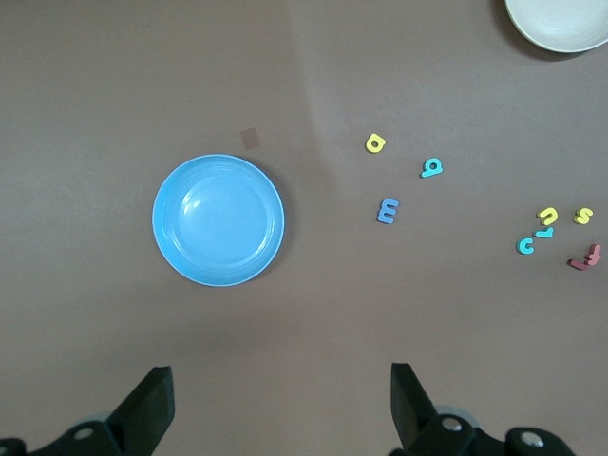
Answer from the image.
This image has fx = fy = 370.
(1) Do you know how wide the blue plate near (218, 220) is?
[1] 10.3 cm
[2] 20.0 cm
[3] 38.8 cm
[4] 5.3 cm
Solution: 2
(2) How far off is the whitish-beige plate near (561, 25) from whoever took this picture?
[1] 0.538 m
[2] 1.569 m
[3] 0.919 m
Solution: 1
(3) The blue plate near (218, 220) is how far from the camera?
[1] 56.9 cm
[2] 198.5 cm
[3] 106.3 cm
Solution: 1
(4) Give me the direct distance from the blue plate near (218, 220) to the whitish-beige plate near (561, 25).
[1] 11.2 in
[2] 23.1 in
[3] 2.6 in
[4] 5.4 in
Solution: 2
